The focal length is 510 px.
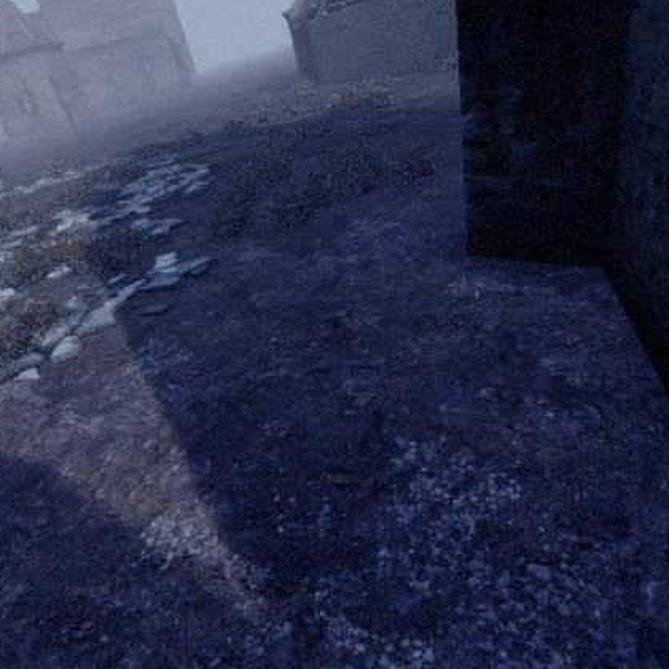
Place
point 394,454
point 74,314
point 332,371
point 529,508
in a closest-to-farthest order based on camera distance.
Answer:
point 529,508 → point 394,454 → point 332,371 → point 74,314

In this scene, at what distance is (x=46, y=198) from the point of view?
16.4 metres

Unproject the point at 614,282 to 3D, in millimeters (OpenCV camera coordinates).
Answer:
(2229, -382, 4165)

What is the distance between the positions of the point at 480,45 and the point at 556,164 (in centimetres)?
112

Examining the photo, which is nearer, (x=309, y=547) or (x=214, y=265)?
(x=309, y=547)

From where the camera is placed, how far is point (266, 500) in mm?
2985

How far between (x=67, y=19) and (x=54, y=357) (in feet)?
259

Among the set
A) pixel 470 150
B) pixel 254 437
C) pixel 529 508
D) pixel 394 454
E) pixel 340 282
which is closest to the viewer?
pixel 529 508

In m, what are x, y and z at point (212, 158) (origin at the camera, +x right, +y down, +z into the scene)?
(-3.46, -4.86, 15.26)

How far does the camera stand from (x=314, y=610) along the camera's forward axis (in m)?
2.28

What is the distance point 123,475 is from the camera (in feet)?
11.5

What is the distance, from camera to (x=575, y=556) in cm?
224

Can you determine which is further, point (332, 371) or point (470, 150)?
point (470, 150)

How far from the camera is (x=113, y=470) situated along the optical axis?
11.8 ft

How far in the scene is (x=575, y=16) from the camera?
3885 millimetres

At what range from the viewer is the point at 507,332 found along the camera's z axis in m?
4.01

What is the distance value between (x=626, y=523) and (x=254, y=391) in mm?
2734

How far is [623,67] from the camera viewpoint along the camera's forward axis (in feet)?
12.3

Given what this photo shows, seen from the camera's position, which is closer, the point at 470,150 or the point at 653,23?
the point at 653,23

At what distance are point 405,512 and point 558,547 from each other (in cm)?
77

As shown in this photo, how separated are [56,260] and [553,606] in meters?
8.62

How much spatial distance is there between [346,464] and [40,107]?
64.4 metres

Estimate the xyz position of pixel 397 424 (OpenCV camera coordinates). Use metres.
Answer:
(0.42, 0.61, 3.34)
